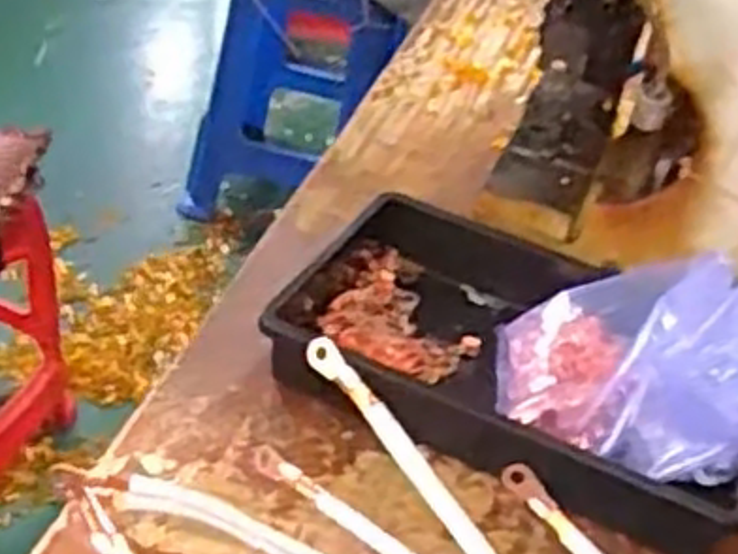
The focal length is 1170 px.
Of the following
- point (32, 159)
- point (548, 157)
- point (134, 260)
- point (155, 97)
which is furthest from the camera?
point (155, 97)

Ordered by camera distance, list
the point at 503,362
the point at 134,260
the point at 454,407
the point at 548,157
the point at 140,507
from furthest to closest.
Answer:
the point at 134,260
the point at 548,157
the point at 503,362
the point at 454,407
the point at 140,507

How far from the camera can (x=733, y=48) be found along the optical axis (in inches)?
35.93

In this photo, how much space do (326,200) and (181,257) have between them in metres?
1.04

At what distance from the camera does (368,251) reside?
102.4cm

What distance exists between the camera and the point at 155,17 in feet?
9.19

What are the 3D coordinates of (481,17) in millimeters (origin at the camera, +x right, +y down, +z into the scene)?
(142, -332, 1539)

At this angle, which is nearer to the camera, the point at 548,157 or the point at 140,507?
the point at 140,507

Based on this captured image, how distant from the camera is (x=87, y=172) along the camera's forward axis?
7.757 feet

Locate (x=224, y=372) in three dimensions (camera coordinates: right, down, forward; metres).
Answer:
(-0.111, 0.073, 0.894)

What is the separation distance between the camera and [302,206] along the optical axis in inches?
42.87

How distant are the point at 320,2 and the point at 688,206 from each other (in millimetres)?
1169

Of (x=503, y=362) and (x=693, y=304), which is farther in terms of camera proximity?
(x=503, y=362)

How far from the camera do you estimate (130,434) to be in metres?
0.84

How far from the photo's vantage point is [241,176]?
2.21m

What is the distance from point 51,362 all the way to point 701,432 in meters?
1.10

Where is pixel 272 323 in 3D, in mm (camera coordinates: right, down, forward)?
(-71, 34, 854)

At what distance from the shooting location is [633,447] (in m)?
0.85

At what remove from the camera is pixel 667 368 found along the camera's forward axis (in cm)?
82.0

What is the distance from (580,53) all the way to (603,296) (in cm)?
24.6

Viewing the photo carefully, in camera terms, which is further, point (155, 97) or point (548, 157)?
point (155, 97)

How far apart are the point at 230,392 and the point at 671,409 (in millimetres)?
316

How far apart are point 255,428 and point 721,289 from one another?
1.118 ft
